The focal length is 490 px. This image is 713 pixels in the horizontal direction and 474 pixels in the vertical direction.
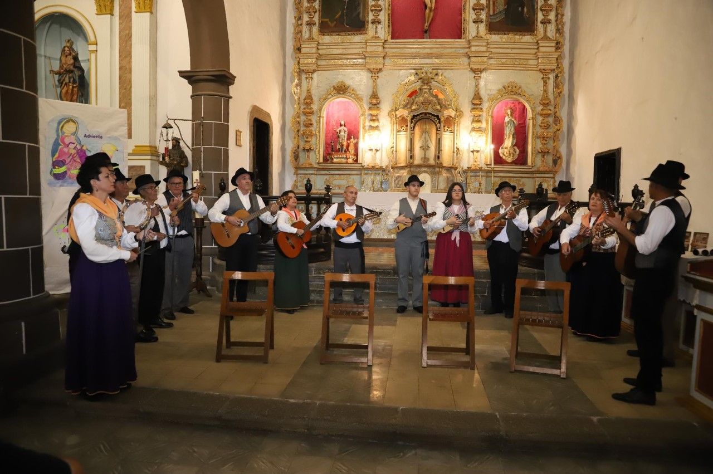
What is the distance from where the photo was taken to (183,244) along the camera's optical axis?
6172 mm

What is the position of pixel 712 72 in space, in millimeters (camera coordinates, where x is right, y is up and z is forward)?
(4016, 1856, 5547)

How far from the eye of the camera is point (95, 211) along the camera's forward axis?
362cm

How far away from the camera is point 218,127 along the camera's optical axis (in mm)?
8594

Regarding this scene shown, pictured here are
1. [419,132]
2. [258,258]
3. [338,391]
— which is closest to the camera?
[338,391]

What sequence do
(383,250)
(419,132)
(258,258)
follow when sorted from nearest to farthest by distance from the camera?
(258,258)
(383,250)
(419,132)

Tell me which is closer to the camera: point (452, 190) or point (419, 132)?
point (452, 190)

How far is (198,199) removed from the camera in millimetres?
6184

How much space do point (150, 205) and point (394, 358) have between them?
10.2 ft

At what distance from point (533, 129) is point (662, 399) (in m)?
9.64

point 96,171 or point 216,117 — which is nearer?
point 96,171

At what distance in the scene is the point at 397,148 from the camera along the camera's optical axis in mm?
12805

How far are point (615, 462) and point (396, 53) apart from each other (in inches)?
453

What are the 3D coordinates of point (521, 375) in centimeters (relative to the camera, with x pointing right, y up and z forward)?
(149, -125, 444)

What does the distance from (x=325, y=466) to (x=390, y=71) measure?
11462mm

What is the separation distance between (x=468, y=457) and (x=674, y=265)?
2.26 m

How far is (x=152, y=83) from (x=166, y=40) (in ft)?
2.87

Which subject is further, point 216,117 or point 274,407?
point 216,117

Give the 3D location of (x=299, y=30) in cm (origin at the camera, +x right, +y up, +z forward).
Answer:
(-150, 545, 1299)

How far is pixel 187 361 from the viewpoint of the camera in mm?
4723

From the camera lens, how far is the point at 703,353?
3703 millimetres

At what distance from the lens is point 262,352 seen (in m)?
5.14

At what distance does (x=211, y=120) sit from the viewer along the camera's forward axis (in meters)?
8.53
